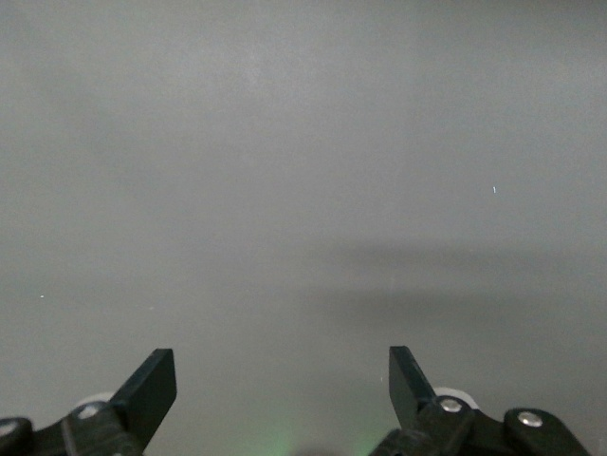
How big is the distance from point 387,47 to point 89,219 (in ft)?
1.636

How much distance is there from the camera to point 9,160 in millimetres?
548

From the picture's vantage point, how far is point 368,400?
594 millimetres

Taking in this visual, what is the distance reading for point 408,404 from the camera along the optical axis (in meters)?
0.124

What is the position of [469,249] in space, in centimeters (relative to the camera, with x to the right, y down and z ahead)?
(23.5, 2.5, 52.9)

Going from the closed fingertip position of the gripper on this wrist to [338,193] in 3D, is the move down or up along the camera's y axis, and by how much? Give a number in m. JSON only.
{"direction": "up", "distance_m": 0.117}

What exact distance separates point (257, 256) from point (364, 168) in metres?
0.202

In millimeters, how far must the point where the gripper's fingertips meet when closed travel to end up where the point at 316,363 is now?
447

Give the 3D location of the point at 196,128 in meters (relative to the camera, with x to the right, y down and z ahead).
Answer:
(-0.155, -0.146, 0.518)

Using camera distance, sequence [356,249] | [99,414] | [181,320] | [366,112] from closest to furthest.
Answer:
[99,414], [366,112], [356,249], [181,320]

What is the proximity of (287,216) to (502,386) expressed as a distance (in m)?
0.428

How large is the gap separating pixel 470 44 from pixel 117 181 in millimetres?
527

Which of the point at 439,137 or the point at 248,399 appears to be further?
the point at 248,399

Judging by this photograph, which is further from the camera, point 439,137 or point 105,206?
point 105,206

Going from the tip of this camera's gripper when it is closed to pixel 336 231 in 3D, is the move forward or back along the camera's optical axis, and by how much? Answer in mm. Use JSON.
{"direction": "forward", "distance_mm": 372}

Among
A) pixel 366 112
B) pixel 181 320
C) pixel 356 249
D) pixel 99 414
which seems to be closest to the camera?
pixel 99 414

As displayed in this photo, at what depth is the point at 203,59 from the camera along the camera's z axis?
1.631 feet

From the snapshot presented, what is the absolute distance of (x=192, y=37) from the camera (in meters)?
0.492

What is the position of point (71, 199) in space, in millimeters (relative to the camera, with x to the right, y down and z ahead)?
(-357, -50, 554)

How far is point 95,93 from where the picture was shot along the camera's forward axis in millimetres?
517

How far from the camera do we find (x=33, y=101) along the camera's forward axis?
20.70 inches

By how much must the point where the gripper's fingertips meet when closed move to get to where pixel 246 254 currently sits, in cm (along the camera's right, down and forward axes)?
(-8.0, -2.9, 39.0)

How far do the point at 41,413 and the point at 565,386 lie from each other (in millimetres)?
879

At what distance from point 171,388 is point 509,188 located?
50.6 centimetres

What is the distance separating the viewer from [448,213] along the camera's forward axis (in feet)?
1.704

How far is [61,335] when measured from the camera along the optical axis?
1.996 feet
